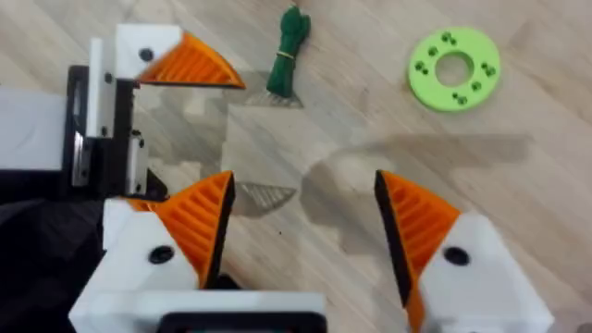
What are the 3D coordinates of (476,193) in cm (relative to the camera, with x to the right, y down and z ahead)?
(19.5, 3.5, 37.3)

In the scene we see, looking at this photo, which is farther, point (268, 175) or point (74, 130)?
point (268, 175)

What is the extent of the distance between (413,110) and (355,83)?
2.86 inches

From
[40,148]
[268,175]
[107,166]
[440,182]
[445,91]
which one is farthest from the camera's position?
[268,175]

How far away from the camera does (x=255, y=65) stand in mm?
416

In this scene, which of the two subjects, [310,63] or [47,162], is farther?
[310,63]

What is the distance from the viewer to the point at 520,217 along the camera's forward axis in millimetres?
365

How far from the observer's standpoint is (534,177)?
35.9 cm

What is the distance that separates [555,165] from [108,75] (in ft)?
1.400

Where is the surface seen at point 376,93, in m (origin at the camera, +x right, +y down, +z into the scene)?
(0.087, -0.078, 0.388)

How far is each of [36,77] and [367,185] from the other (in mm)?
494

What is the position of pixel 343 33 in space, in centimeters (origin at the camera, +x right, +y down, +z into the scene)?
(5.0, -14.8, 39.0)

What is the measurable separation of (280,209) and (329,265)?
92 millimetres

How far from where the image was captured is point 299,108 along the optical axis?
0.409m

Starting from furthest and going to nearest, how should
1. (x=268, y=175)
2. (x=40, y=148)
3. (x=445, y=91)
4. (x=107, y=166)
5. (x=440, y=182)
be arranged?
(x=268, y=175) → (x=440, y=182) → (x=445, y=91) → (x=107, y=166) → (x=40, y=148)

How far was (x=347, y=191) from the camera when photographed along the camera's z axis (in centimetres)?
40.4

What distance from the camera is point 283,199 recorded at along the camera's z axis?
0.423m

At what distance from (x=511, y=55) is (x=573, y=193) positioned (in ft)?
0.518

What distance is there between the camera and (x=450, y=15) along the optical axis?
0.365 meters

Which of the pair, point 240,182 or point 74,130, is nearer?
point 74,130

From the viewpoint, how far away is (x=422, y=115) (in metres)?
0.379

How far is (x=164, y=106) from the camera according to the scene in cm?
44.8

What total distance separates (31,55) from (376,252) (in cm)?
55.1
